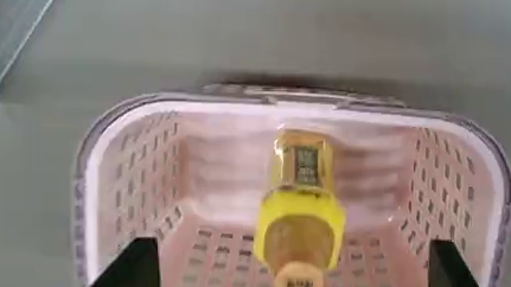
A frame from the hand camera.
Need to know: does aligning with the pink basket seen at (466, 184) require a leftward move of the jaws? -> no
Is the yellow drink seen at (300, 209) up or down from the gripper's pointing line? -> down
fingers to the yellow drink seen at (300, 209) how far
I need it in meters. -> 0.16 m
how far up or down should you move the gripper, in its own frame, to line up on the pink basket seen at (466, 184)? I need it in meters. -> 0.04 m down
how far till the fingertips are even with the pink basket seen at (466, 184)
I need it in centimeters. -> 20 cm
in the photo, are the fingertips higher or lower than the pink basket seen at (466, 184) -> lower
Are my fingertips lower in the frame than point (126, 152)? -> yes
